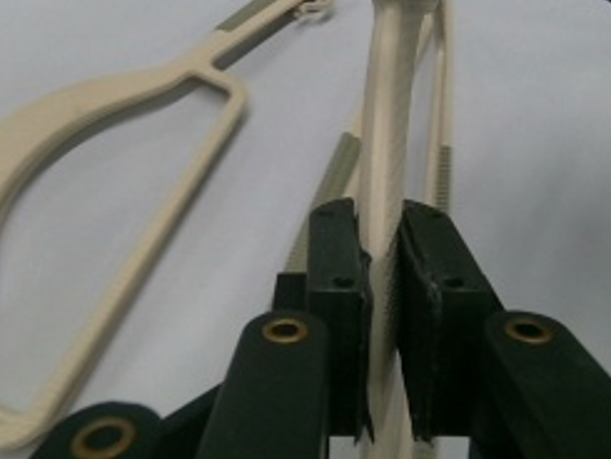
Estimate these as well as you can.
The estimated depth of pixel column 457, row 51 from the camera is 283 mm.
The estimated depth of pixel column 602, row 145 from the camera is 271 mm.
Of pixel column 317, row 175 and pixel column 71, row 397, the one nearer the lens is pixel column 71, row 397.
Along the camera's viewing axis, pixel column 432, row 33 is 285 mm out.
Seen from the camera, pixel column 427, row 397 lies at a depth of 80 mm.
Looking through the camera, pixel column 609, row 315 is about 218 mm away.
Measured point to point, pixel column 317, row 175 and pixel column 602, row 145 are 157 mm apart.
